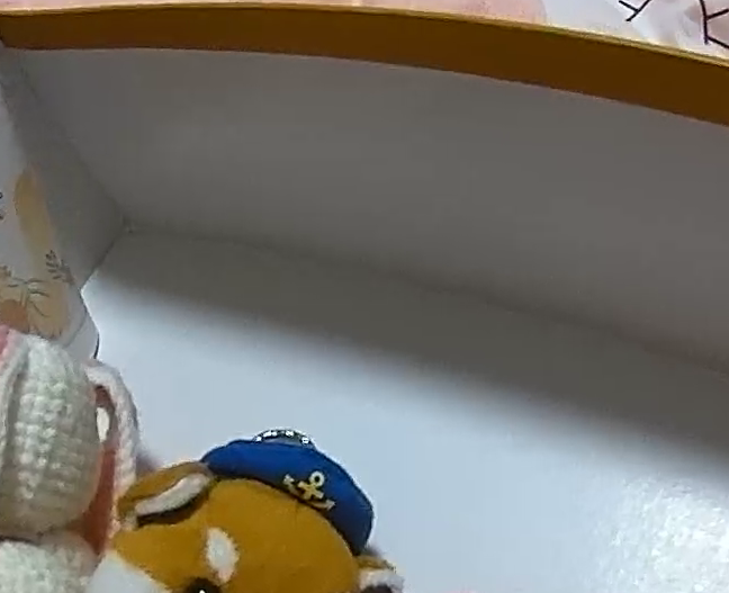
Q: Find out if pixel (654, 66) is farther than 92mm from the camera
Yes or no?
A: Yes
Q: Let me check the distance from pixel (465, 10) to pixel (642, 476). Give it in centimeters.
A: About 20.4cm.
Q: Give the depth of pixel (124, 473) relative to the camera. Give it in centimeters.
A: It's about 23.6cm away.
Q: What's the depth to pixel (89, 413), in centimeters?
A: Close to 22.7cm.
